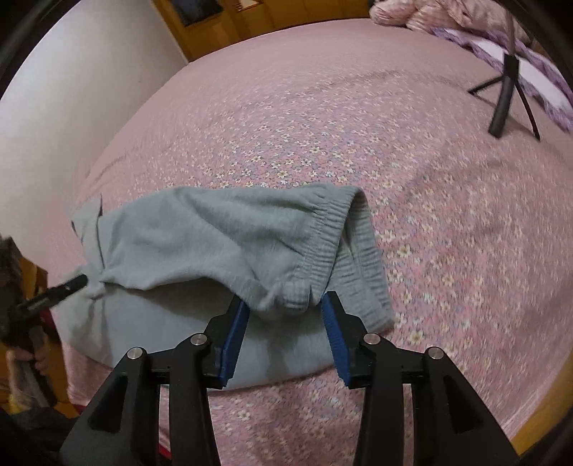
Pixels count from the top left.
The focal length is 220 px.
<question>is pixel (269, 377) nearer to camera compared to pixel (357, 381)
(yes/no)</question>
<answer>No.</answer>
<question>In this image, is pixel (194, 323) over 300 mm away from the camera? (yes/no)</question>
<answer>No.</answer>
<question>I'm checking: pixel (215, 339) further than 30 mm from the camera? (yes/no)</question>
<answer>Yes.</answer>
<question>From this vantage point, how far off is pixel (378, 402)? Roughly is fine.</question>
<answer>48 mm.</answer>
<question>Range to pixel (189, 358)? Roughly is fine.</question>
<answer>67 mm.</answer>
